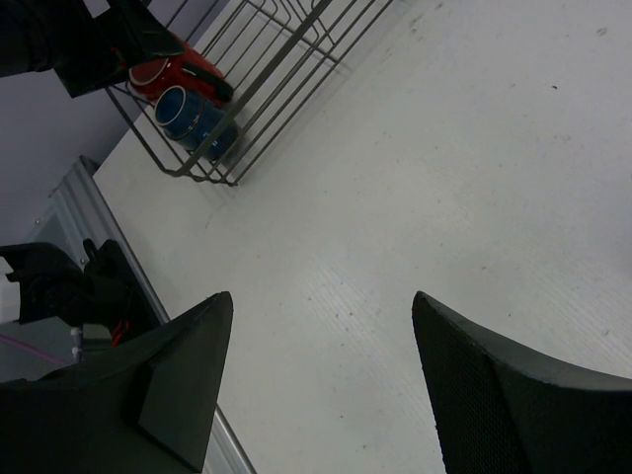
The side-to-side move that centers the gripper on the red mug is 15.7 centimeters to the left.
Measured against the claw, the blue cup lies left.
